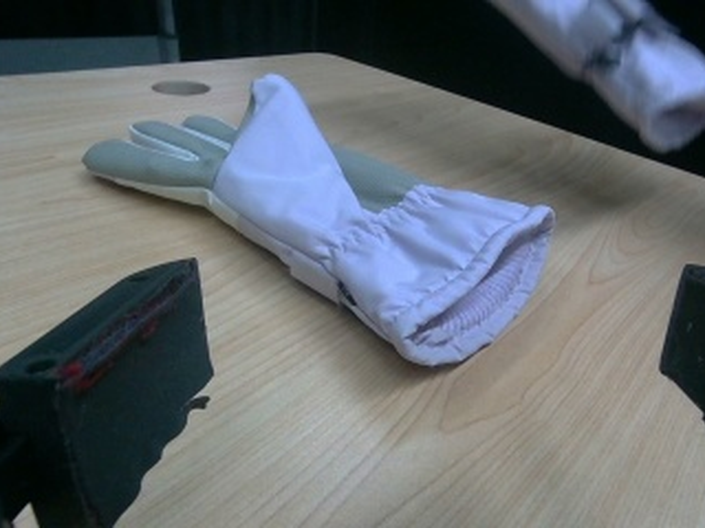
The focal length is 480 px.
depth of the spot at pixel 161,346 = 8 cm
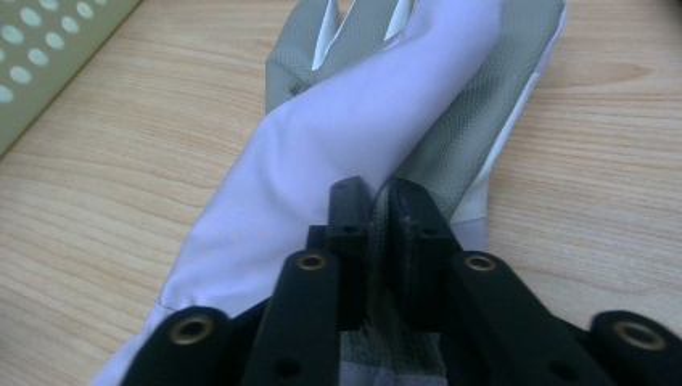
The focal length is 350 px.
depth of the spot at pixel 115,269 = 15 cm
